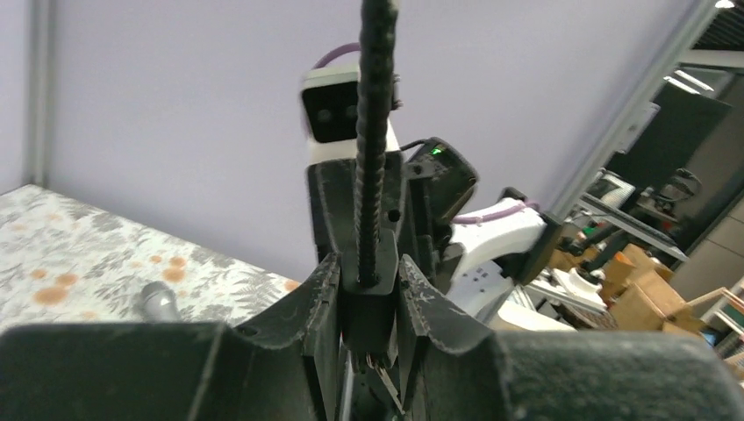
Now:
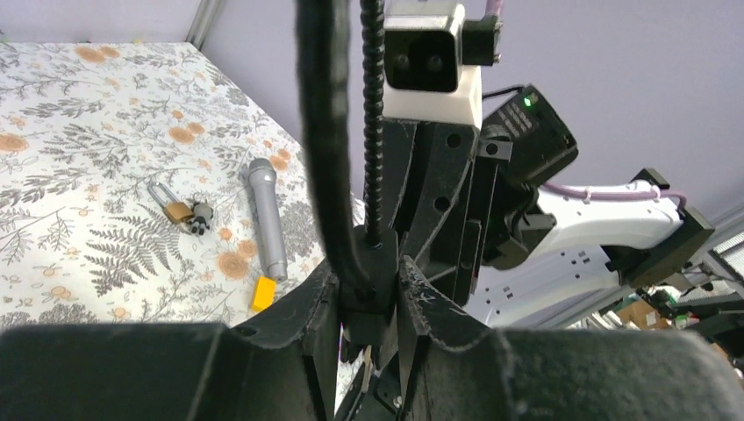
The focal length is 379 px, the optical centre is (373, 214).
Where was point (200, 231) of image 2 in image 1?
hidden
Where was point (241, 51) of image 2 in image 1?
[93, 173]
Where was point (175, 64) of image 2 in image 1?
[20, 216]
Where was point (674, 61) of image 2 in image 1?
[486, 66]
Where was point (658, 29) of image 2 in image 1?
[463, 44]
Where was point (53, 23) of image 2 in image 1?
out of view
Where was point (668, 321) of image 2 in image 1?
[582, 256]
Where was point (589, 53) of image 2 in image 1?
[419, 79]
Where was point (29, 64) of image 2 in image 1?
out of view
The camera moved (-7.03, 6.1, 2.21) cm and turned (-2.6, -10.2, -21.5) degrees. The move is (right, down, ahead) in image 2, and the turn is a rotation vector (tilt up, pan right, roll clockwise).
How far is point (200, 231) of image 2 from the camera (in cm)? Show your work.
Same point in image 1: hidden, so can't triangulate
Depth: about 52.5 cm
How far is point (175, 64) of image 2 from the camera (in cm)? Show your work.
Same point in image 1: (20, 216)
Lens distortion: small
With the camera's turn undone = (20, 216) rotated by (2.6, 10.2, 21.5) degrees = (149, 98)
Parallax in y = 98 - 64 = 34 px
Pixels from centre = 98 - 214 = -116 px
Depth = (focal length * move down - pixels from centre * move ahead) / parallax = (379 * 6.1 - (-116) * 2.21) / 34 = (2311.9 - (-256.36)) / 34 = 2568.26 / 34 = 75.5 cm
